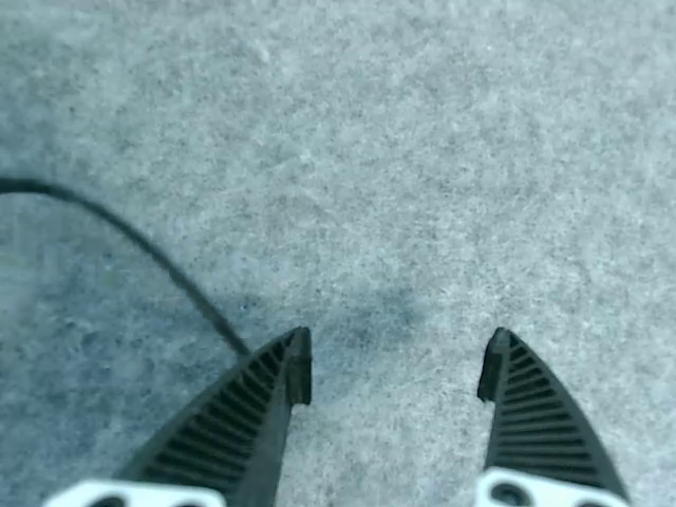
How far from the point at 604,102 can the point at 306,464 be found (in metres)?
0.162

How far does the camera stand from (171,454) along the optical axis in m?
0.082

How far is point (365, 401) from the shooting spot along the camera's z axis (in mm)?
140

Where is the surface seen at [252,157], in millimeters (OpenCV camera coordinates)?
(-31, -31, 152)

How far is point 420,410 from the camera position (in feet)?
0.463

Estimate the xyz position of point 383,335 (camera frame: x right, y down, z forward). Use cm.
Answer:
(1.1, 2.5, 14.5)

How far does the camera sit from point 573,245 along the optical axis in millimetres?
160

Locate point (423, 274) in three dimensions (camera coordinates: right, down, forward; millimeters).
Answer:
(23, 6, 151)

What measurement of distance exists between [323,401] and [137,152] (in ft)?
0.310

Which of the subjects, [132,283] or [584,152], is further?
[584,152]

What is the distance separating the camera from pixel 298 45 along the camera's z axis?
16.4 cm

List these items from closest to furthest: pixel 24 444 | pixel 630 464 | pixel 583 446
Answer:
pixel 583 446, pixel 24 444, pixel 630 464

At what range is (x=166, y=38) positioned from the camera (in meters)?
0.157

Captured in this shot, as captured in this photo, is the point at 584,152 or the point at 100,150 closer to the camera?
the point at 100,150

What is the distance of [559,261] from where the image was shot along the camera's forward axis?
158 millimetres

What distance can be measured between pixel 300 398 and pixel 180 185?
0.076 meters

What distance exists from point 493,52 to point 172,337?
147mm

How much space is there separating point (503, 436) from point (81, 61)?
161 mm

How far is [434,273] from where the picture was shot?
0.497 feet

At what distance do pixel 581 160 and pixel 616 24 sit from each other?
0.063 meters

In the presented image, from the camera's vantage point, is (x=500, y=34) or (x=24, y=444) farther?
(x=500, y=34)

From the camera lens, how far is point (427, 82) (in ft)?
0.549

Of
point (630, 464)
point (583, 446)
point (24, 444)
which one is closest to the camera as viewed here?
point (583, 446)
